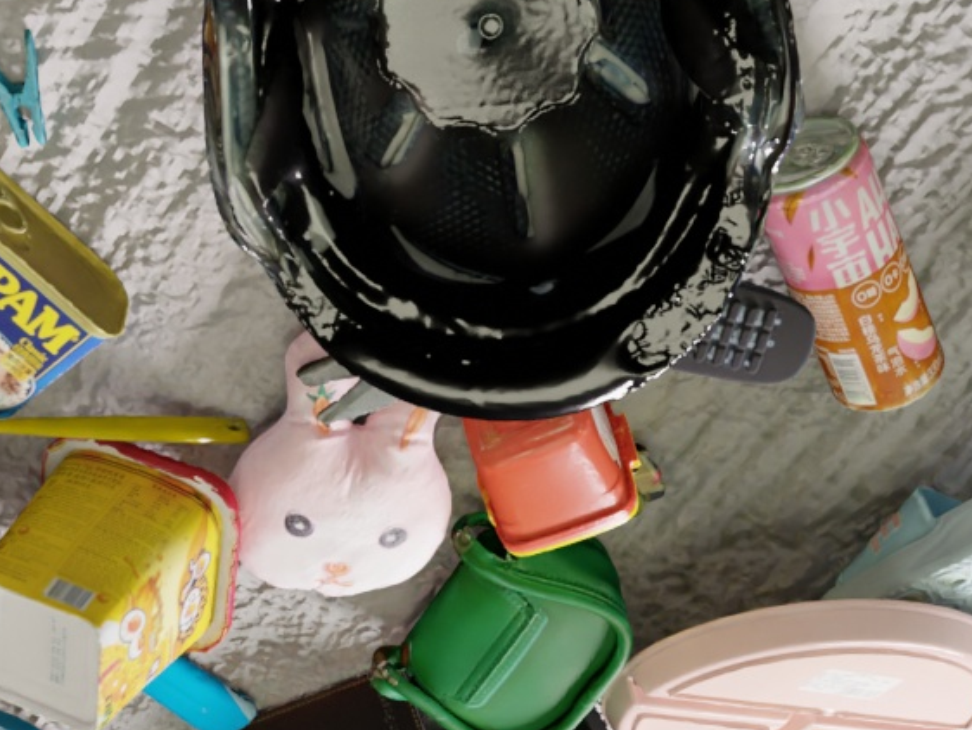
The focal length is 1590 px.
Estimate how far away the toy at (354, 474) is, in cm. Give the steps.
Opposite edges: (304, 331), (304, 591)
Physical size ~ 13.7 cm
Size in the image = 591 - 331 = 260 px
Distance = focal length * physical size / size in the image = 1590 * 13.7 / 260 = 83.8 cm
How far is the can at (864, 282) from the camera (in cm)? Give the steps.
Opposite edges: (806, 117), (910, 403)
Physical size ~ 14.9 cm
Size in the image = sqrt((910 - 806)**2 + (403 - 117)**2) = 304 px
Distance = focal length * physical size / size in the image = 1590 * 14.9 / 304 = 77.9 cm
